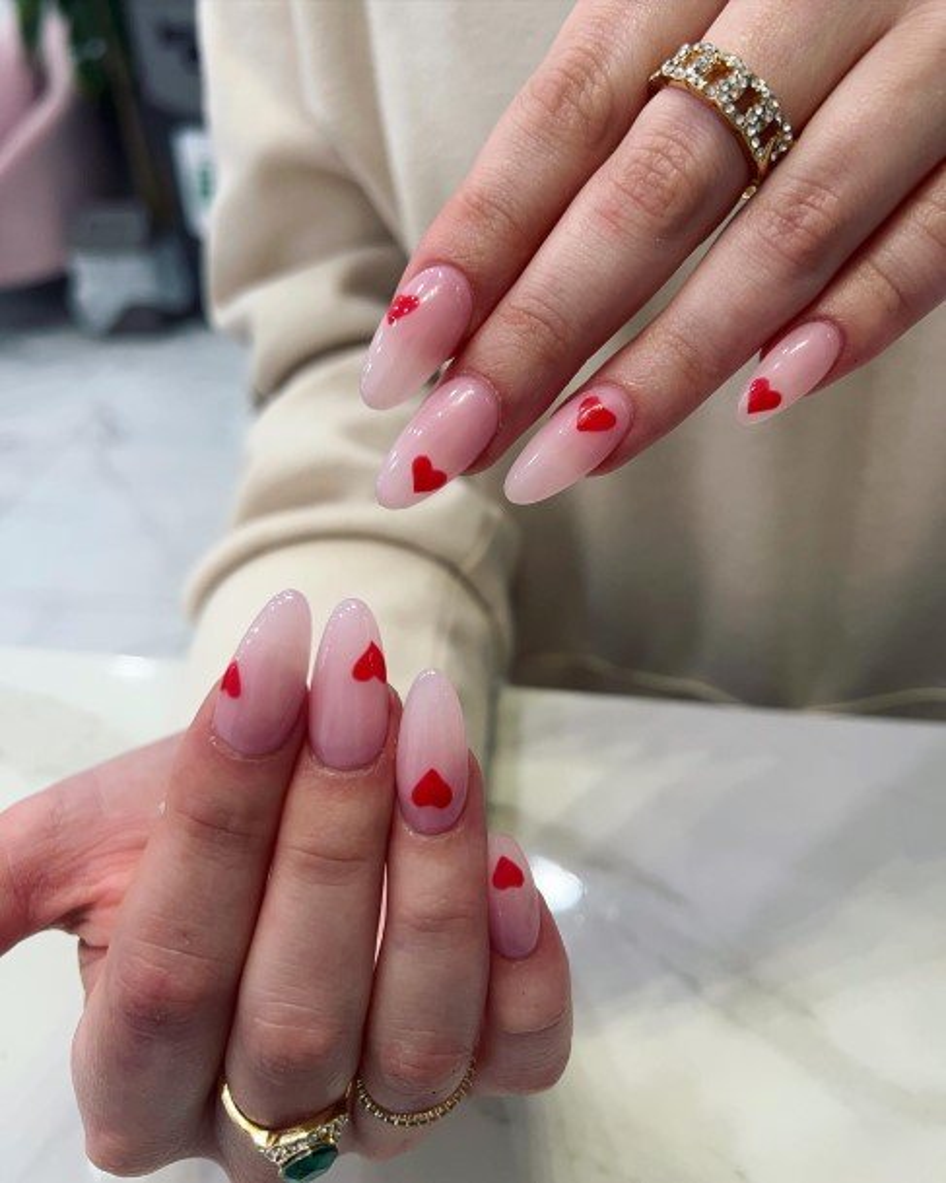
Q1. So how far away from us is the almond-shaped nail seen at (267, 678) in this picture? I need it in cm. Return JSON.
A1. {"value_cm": 21.9}

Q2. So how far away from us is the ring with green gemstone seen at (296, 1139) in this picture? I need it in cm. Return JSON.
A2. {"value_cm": 23.4}

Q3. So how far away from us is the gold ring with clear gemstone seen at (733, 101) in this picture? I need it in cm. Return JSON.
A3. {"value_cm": 24.6}

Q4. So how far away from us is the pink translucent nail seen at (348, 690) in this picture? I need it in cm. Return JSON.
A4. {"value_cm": 22.4}

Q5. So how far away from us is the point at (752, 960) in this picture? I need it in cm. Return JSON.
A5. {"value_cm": 27.7}

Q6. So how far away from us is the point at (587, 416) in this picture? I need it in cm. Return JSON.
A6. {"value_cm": 25.1}

